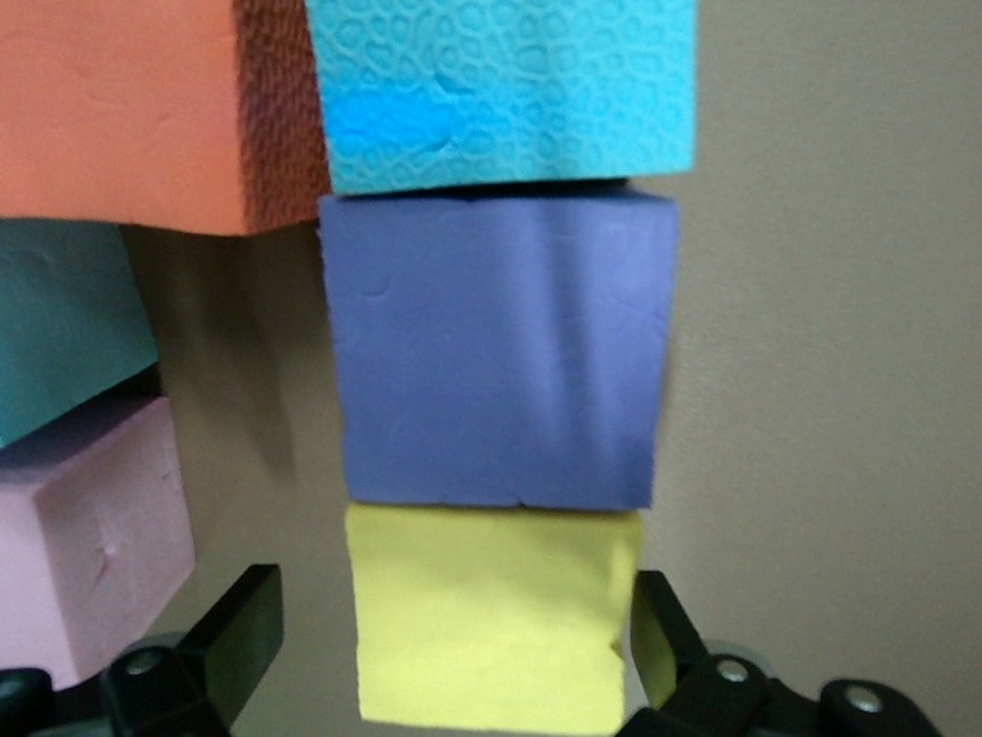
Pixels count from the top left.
fingertip-to-purple block seen at (499, 361) distance	8.6 centimeters
left/right shift for the cyan block seen at (507, 92)	right by 1.2 centimeters
Image-frame vertical shift to point the gripper at the cyan block seen at (507, 92)	up
